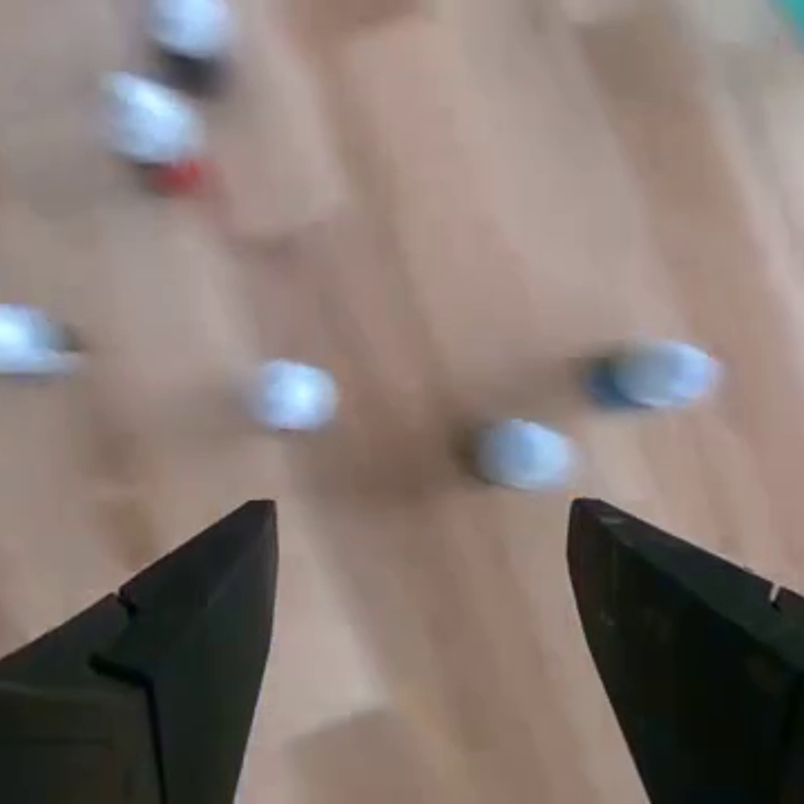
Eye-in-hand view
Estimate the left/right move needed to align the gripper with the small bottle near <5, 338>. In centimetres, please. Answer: left 9 centimetres
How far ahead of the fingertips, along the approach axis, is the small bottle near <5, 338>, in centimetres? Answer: about 7 centimetres
